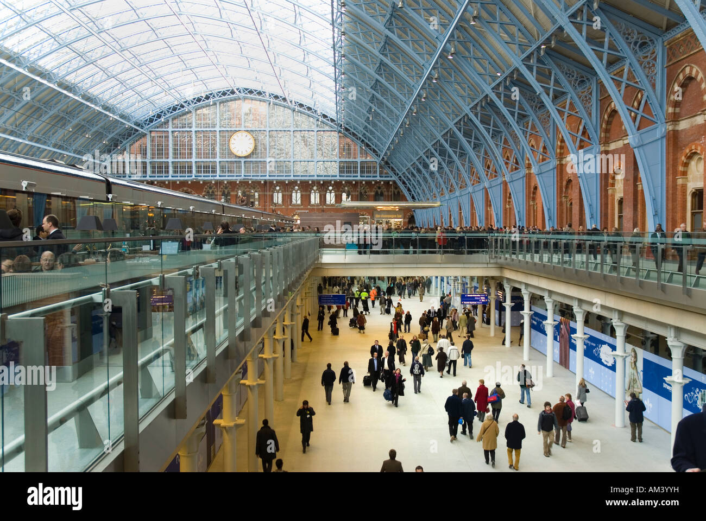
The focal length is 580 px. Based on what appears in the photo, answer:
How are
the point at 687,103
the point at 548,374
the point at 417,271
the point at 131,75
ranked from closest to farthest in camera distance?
the point at 687,103 < the point at 548,374 < the point at 417,271 < the point at 131,75

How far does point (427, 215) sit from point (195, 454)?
61.6m

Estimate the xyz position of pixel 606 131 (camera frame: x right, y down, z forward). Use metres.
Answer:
(10.52, -5.36, 23.89)

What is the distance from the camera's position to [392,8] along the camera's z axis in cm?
2850

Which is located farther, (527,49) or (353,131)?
(353,131)

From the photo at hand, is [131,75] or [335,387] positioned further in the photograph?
[131,75]

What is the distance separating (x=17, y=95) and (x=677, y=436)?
53536mm

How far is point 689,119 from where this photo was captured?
18.1 metres

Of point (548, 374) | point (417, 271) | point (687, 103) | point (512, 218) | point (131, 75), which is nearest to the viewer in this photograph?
point (687, 103)

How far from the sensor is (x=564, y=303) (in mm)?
22203

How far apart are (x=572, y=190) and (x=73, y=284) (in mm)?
28556

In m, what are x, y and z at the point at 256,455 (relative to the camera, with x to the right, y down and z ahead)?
(-2.01, 4.04, 11.91)

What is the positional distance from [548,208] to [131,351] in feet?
95.2

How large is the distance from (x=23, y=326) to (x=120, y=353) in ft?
3.59

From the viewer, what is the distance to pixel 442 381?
20.8m

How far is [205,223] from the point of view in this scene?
70.1ft

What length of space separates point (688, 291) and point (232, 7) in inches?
1681

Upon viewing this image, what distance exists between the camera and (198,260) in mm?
5730

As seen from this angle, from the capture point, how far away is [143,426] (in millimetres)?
4090

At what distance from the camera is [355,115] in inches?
2192

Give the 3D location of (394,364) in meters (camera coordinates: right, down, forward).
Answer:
(1.49, 3.72, 20.58)

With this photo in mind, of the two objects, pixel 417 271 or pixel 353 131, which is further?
pixel 353 131
